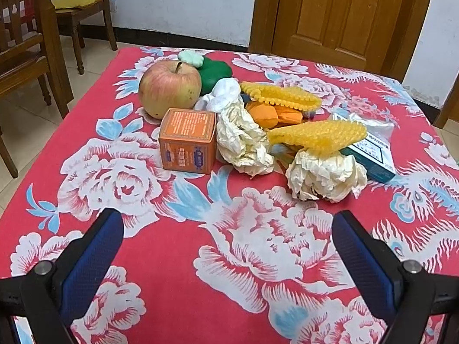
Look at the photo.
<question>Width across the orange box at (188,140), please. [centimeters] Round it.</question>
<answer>roughly 5cm</answer>
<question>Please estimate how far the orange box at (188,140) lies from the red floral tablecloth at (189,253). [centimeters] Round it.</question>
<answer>I get 10cm.</answer>
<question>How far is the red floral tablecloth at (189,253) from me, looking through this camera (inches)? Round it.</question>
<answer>8in.</answer>
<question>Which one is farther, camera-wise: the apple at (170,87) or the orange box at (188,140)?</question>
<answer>Probably the apple.</answer>
